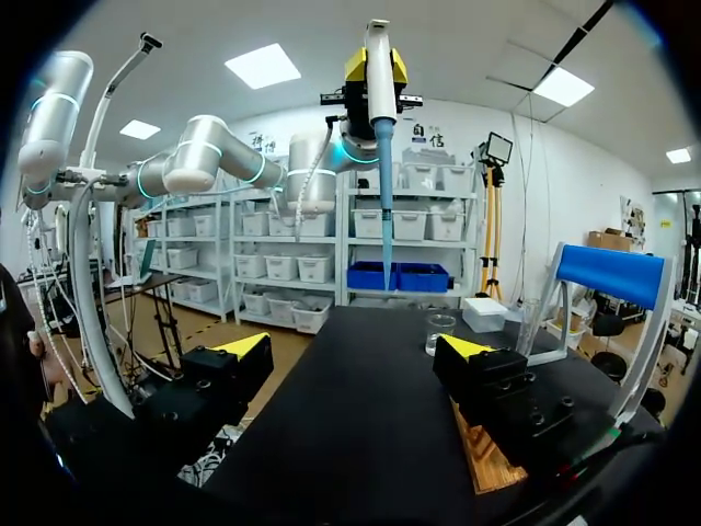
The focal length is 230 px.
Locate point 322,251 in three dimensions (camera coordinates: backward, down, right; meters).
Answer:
(-2.463, -0.052, -0.349)

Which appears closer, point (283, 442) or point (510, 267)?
point (283, 442)

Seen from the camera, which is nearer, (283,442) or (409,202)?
(283,442)

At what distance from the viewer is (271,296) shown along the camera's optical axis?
2.245 meters

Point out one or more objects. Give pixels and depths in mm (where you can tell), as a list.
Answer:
- rack (487, 461)
- pipette (380, 89): 164 mm

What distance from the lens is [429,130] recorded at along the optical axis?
2.226 metres

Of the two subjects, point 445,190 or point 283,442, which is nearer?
point 283,442

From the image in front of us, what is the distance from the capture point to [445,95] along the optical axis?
2.037 meters

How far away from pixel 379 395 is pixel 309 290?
2.086m

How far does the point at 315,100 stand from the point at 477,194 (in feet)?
7.065

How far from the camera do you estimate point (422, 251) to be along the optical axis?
2.384 meters

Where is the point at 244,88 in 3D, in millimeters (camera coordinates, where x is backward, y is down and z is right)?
(-1887, -1911, -1255)

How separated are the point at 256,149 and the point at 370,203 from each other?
1677 mm

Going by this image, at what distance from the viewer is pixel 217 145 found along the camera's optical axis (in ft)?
1.400

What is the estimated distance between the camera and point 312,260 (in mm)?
2050

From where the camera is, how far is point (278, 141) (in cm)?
252.1

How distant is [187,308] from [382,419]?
321.2cm

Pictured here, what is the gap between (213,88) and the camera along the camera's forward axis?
5.636 feet
